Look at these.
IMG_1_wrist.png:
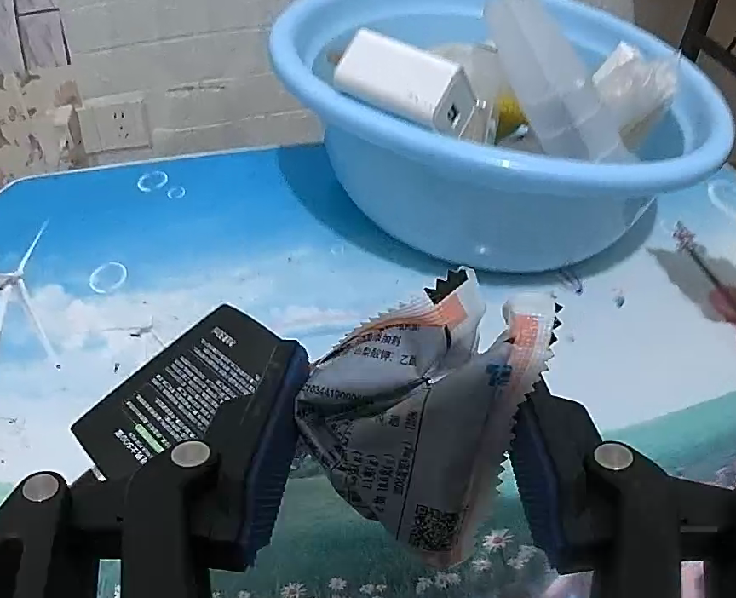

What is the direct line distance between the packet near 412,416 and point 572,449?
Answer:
about 0.030 m
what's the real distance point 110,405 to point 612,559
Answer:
about 0.175 m
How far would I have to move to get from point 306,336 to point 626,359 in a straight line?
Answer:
about 0.152 m
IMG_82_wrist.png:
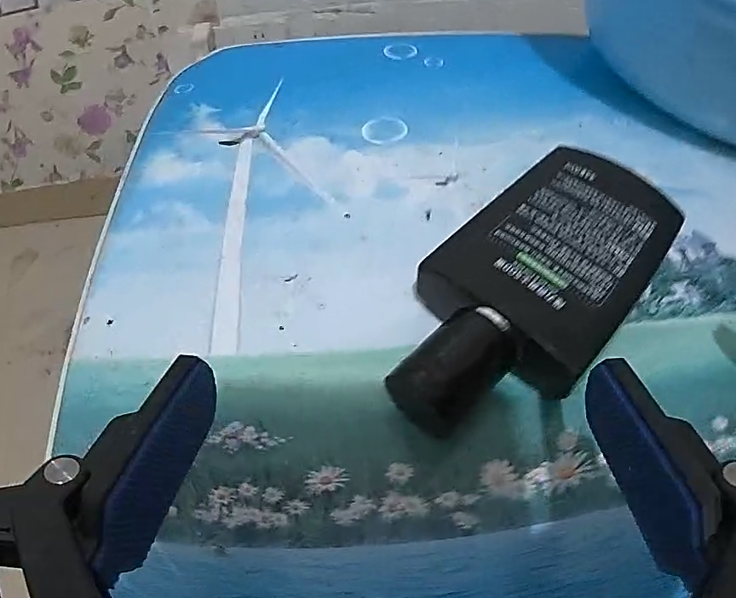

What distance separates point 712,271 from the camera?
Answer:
about 0.172 m
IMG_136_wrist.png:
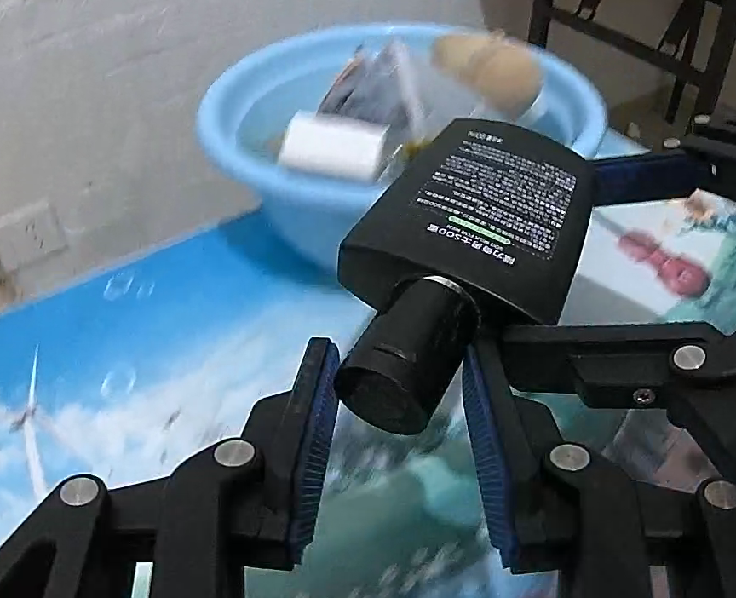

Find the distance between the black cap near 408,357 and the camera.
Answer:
about 0.105 m
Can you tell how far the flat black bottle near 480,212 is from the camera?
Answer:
about 0.131 m
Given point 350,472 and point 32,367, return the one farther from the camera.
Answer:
point 32,367
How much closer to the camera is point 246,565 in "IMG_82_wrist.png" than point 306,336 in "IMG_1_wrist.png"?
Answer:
0.112 m
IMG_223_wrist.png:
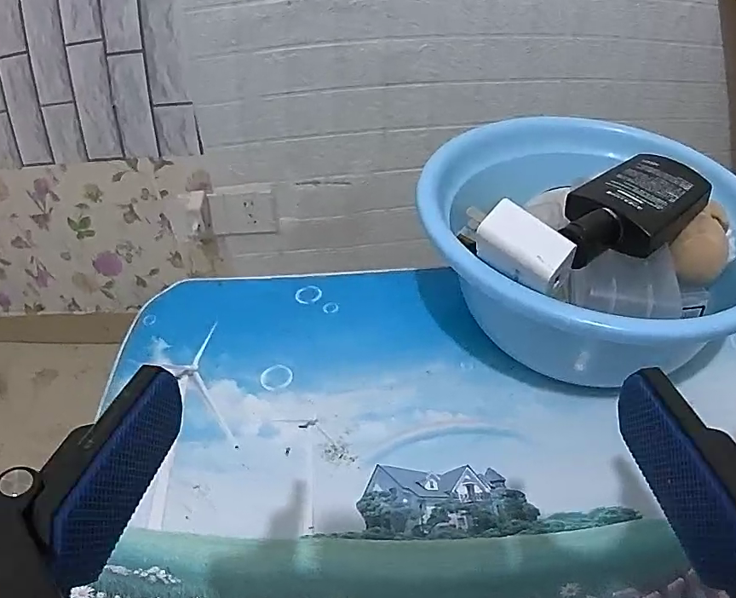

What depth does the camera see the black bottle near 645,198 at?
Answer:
about 0.257 m
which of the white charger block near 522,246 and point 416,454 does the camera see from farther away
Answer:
point 416,454
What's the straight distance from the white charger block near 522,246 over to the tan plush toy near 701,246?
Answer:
about 0.125 m
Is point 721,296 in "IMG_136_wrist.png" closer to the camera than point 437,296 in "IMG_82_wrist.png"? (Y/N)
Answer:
N
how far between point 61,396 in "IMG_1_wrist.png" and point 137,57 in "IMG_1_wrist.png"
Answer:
about 0.627 m
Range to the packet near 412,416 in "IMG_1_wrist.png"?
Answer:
about 0.097 m
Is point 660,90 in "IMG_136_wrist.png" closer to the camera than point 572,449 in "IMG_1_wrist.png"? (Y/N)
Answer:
N
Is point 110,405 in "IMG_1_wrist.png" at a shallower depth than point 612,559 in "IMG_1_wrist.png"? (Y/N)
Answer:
N
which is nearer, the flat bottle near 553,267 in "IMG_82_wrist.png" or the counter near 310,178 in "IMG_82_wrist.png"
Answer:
the flat bottle
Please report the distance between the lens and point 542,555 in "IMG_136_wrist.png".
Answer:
about 0.066 m
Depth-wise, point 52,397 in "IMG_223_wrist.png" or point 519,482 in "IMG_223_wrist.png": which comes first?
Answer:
point 519,482 in "IMG_223_wrist.png"
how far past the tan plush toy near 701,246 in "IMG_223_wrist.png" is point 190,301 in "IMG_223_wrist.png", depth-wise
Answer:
about 0.130 m
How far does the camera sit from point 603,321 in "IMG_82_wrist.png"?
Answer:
about 0.137 m
